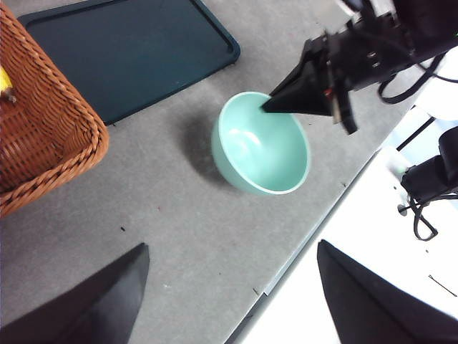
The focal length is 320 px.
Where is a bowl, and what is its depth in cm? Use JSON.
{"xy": [261, 155], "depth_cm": 42.4}
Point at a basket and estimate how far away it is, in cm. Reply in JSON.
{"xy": [44, 137], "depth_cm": 32.8}
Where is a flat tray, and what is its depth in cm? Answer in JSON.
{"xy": [129, 54], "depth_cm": 42.1}
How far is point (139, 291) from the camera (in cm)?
11.1
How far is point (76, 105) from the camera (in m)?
0.299
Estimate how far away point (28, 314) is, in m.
0.077
